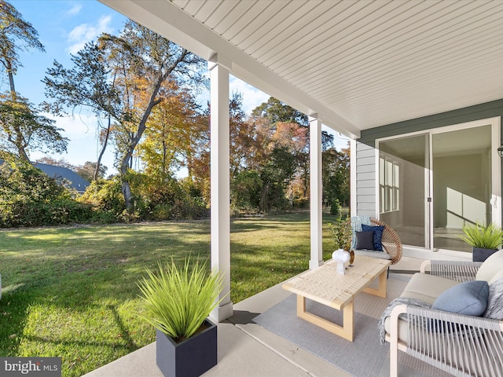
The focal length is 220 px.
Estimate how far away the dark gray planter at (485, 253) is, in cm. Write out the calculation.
Opposite edges: (472, 248), (497, 251)
Physical span ≈ 32.5 cm
Span in the image = √((497 - 472)² + (251 - 248)²) = 25 px
Depth = focal length · physical span / span in the image = 220 · 32.5 / 25 = 286.0 cm
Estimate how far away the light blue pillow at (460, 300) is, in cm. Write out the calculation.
Opposite edges: (434, 300), (487, 307)
Physical span ≈ 33.4 cm
Span in the image = √((487 - 434)² + (307 - 300)²) = 53 px
Depth = focal length · physical span / span in the image = 220 · 33.4 / 53 = 138.6 cm
